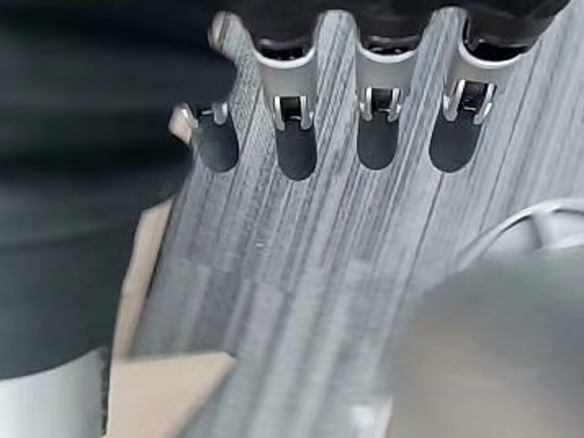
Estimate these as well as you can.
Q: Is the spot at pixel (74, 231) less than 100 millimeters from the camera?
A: yes
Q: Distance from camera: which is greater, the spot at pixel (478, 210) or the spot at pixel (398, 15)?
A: spot at pixel (478, 210)
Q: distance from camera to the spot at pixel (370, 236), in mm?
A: 643
